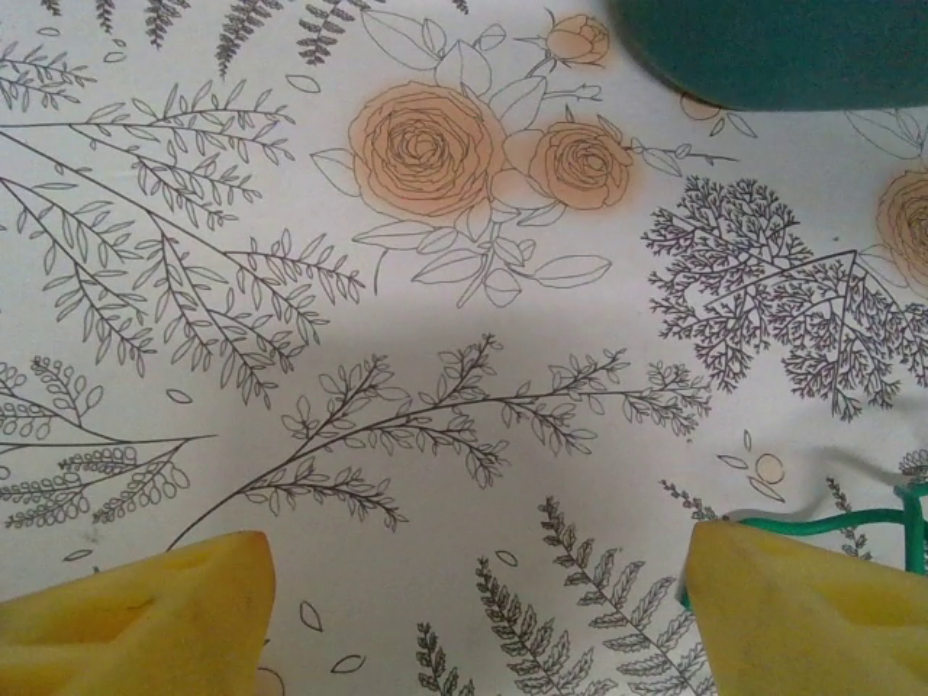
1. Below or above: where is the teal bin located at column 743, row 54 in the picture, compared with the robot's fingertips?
Above.
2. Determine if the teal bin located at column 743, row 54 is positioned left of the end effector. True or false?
False.
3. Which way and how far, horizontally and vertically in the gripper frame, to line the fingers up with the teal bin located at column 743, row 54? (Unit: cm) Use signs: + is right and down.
(6.4, -7.7)
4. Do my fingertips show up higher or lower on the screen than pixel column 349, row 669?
Higher.
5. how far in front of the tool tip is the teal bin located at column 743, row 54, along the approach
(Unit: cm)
8.2
